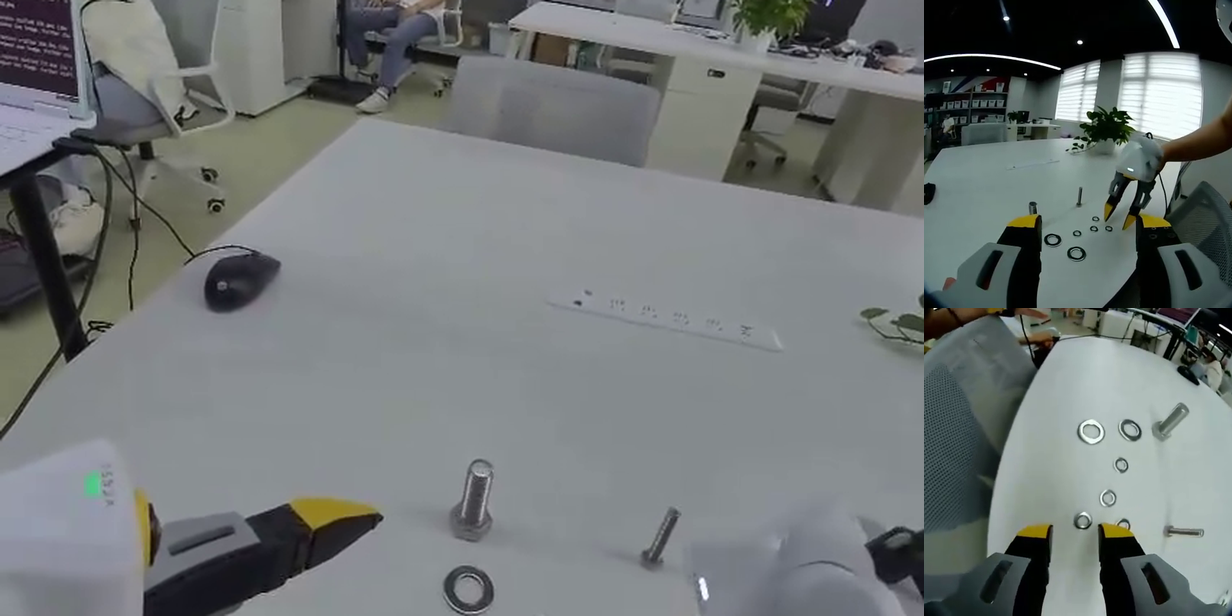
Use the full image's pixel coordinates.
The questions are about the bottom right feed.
**Question:** The small washer at (1083, 520) — how wide is it in reality? In millimetres, please.
**Answer:** 19 mm.

**Question:** What's the depth to the small washer at (1083, 520)?
(A) 70 mm (B) 260 mm (C) 135 mm
**Answer:** C

